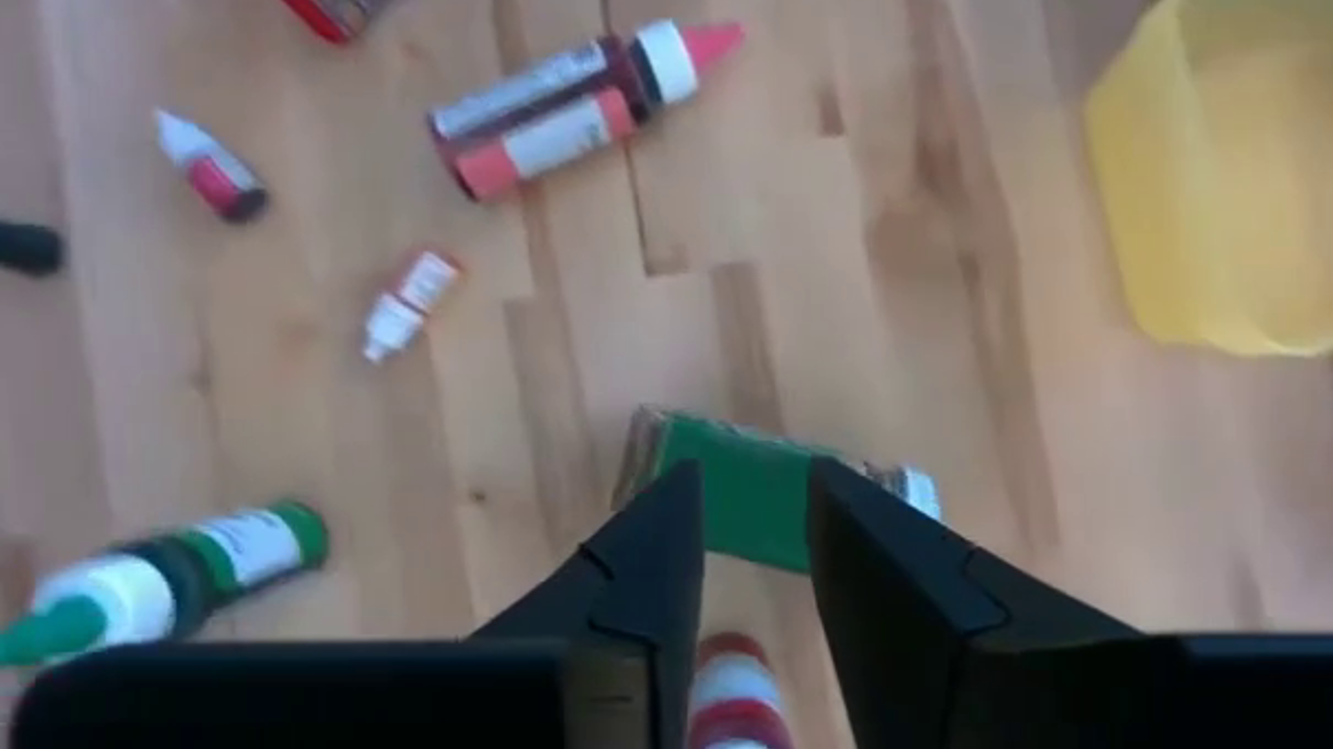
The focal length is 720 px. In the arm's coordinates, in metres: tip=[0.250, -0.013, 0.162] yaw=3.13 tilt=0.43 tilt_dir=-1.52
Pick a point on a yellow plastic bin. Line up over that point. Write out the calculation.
Yellow plastic bin: at (1250, 95)
Where the gripper would land: (744, 458)
Gap right in the image: about 0.205 m
Gap up in the image: about 0.143 m
Image right, in the arm's axes = (cos(yaw), sin(yaw)) = (cos(3.13), sin(3.13)) = (-1.000, 0.012)
Image up, in the arm's axes = (-sin(yaw), cos(yaw)) = (-0.012, -1.000)
Move = gap right * image right + gap up * image up = 0.205 * (-1.000, 0.012) + 0.143 * (-0.012, -1.000) = (-0.207, -0.141) m
Goal = tip + move = (0.250, -0.013) + (-0.207, -0.141) = (0.043, -0.154) m
Length of the move = sqrt((-0.207)^2 + (-0.141)^2) = 0.250 m
Lined up before the move (within 0.02 m)? 0.250 >= 0.02, so no
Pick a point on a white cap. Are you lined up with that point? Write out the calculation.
White cap: at (657, 38)
Where the gripper would land: (744, 458)
Gap right in the image: about -0.031 m
Gap up in the image: about 0.149 m
Image right, in the arm's axes = (cos(yaw), sin(yaw)) = (cos(3.13), sin(3.13)) = (-1.000, 0.012)
Image up, in the arm's axes = (-sin(yaw), cos(yaw)) = (-0.012, -1.000)
Move = gap right * image right + gap up * image up = -0.031 * (-1.000, 0.012) + 0.149 * (-0.012, -1.000) = (0.029, -0.149) m
Goal = tip + move = (0.250, -0.013) + (0.029, -0.149) = (0.279, -0.162) m
Length of the move = sqrt(0.029^2 + (-0.149)^2) = 0.152 m
Lined up (within 0.02 m)? 0.152 >= 0.02, so no
